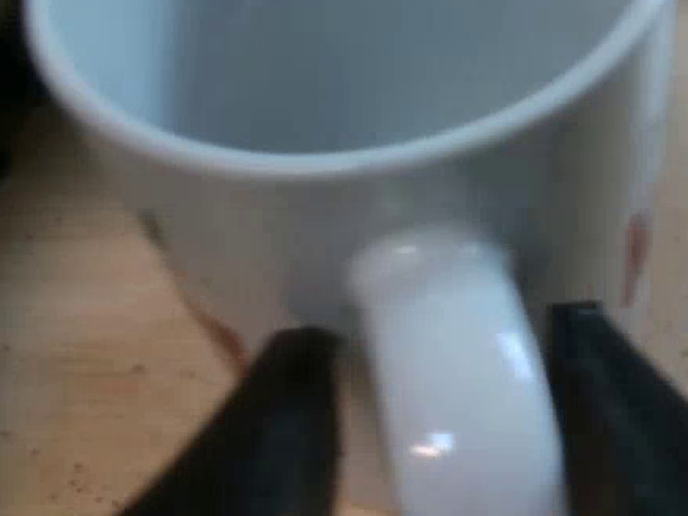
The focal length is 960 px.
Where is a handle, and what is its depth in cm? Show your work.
Position in the image: (452, 386)
Edges: (377, 407), (544, 370)
Size in pixels = √((544 - 377)² + (407 - 370)²) = 171 px
Physical size ≈ 1.7 cm
Distance = focal length · physical size / size in pixels = 960 · 1.7 / 171 = 9.5 cm
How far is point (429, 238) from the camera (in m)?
0.104
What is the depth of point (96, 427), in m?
0.187
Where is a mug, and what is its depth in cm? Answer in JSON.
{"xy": [355, 16], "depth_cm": 17.2}
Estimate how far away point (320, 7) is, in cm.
16.9
